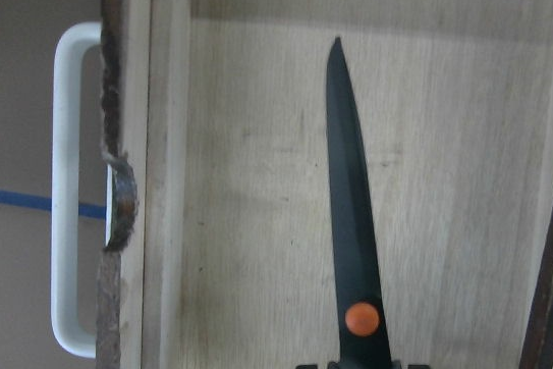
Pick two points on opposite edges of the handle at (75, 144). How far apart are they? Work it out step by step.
Actual size ≈ 16.4 cm
Edge pixels: (72, 352), (77, 24)
Apparent size = √((77 − 72)² + (352 − 24)²) = 328 px
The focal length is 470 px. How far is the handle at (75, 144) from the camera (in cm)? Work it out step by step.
Distance from the camera = focal length × actual size / apparent size = 470 × 16.4 / 328 = 23.5 cm
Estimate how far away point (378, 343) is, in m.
0.14
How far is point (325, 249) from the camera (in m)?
0.28
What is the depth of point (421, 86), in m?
0.27
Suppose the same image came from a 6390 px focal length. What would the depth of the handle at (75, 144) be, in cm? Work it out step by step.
Distance from the camera = focal length × actual size / apparent size = 6390 × 16.4 / 328 = 319.5 cm
